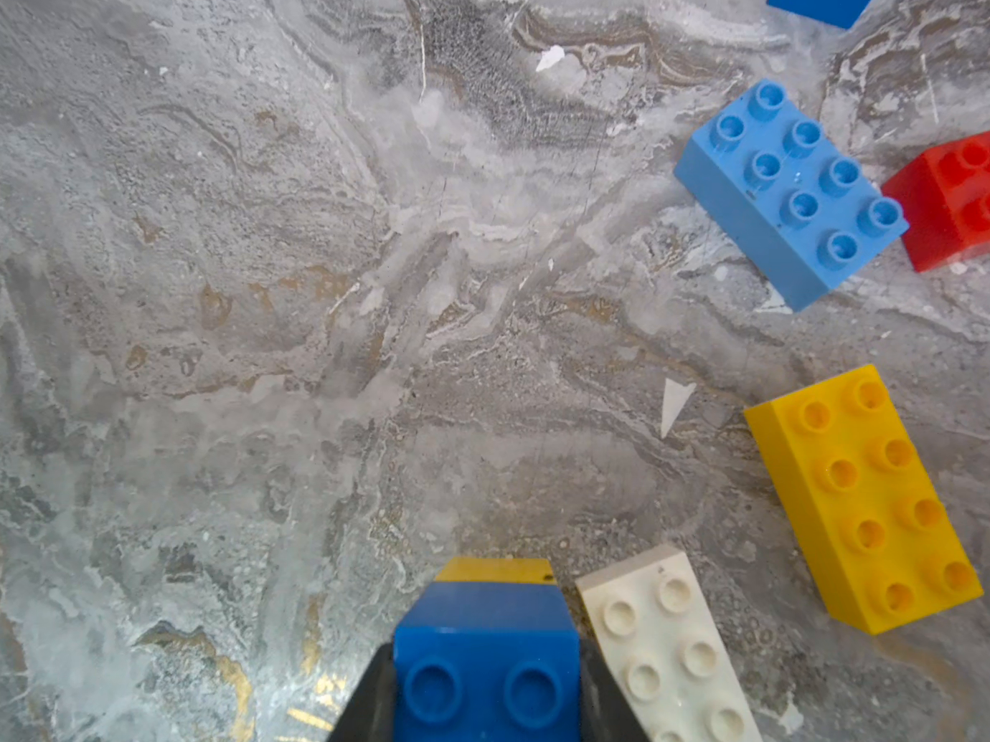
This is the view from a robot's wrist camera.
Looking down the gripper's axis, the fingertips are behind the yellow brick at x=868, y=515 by 0.04 m.
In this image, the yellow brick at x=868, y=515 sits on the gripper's right.
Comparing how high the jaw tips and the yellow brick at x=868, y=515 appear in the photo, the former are lower.
